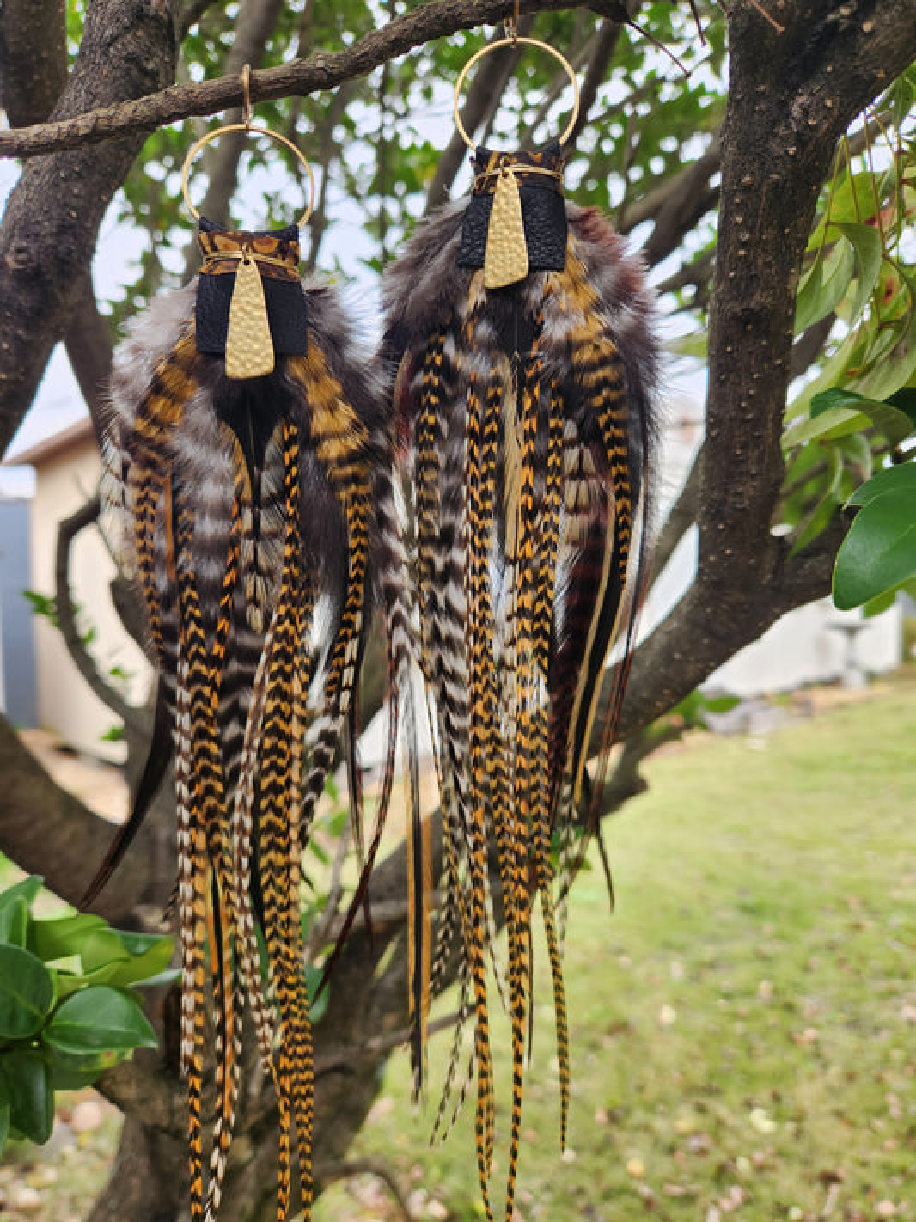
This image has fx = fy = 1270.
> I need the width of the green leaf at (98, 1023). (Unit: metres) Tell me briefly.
Side to side, the width of the green leaf at (98, 1023) is about 0.019 meters.
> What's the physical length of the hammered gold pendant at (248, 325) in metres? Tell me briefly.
The maximum extent of the hammered gold pendant at (248, 325) is roughly 0.032 meters.
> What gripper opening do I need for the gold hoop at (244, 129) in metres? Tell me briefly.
A grasp on the gold hoop at (244, 129) requires a jaw opening of about 0.031 meters.
